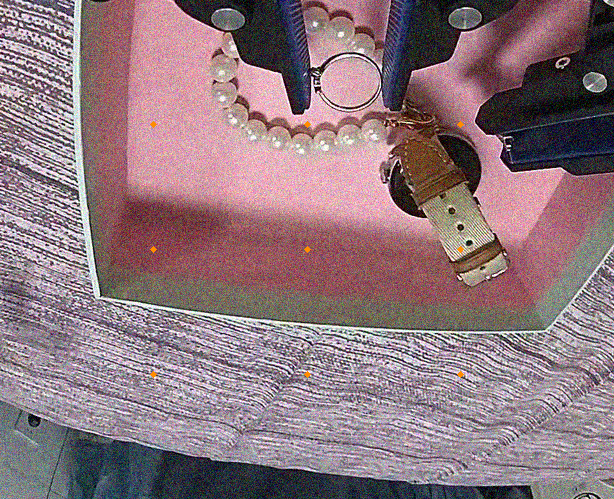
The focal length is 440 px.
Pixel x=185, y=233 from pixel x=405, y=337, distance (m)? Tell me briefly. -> The estimated distance from pixel x=405, y=337 to pixel x=185, y=233 is 0.145 m.
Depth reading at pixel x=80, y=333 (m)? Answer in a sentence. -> The distance between the camera and pixel x=80, y=333 comes out to 0.233 m.
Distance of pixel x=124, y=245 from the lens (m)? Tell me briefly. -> The distance from the camera to pixel x=124, y=245 is 0.163 m.
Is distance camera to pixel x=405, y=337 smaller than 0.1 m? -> no
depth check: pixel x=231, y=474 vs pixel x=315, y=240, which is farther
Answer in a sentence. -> Of pixel x=231, y=474 and pixel x=315, y=240, the one with the larger depth is pixel x=231, y=474.
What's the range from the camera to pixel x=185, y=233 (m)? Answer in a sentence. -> In this image, the depth of pixel x=185, y=233 is roughly 0.177 m.
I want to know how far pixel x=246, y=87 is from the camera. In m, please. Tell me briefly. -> The range from the camera to pixel x=246, y=87 is 0.147 m.
